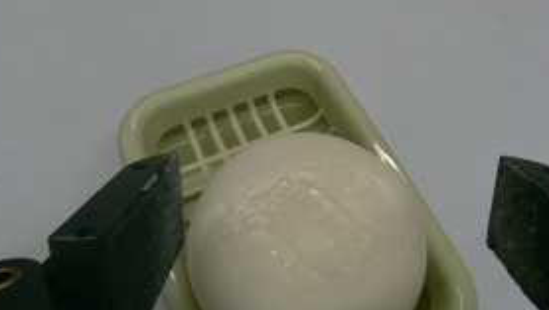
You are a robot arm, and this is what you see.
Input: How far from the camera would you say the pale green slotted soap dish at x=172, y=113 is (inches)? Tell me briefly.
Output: About 6.3 inches from the camera.
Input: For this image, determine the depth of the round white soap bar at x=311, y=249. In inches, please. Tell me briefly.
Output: About 4.3 inches.
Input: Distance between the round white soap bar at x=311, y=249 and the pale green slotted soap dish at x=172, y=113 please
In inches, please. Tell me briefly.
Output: 3.1 inches or so.
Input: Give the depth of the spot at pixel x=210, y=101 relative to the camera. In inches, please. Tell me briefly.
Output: Roughly 6.4 inches.
